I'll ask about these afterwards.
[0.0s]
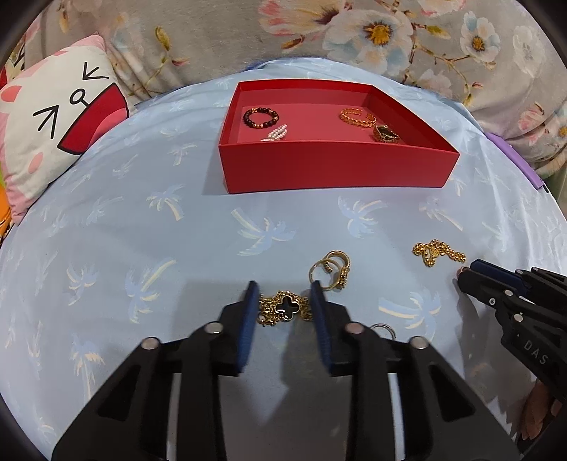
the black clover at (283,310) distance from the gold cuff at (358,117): 0.32 metres
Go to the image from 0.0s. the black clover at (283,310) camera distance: 0.12 metres
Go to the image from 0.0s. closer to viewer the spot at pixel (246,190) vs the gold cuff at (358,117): the spot at pixel (246,190)
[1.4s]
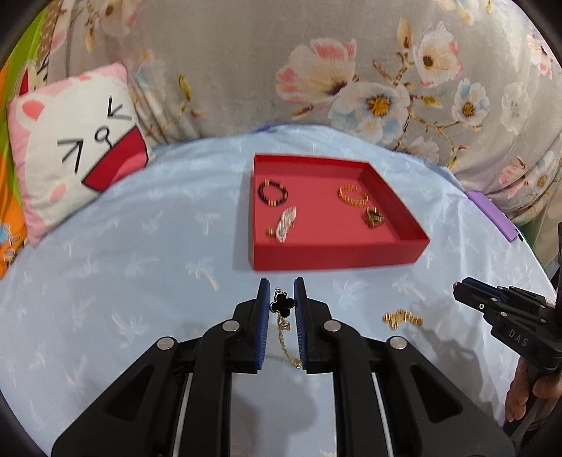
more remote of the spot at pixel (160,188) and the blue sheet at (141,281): the spot at pixel (160,188)
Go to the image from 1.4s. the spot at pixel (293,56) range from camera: 0.36 metres
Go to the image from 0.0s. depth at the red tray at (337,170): 0.18 metres
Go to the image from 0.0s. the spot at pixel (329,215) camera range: 0.17 metres
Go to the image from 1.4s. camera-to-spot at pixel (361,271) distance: 0.27 metres
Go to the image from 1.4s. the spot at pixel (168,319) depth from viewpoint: 0.19 metres
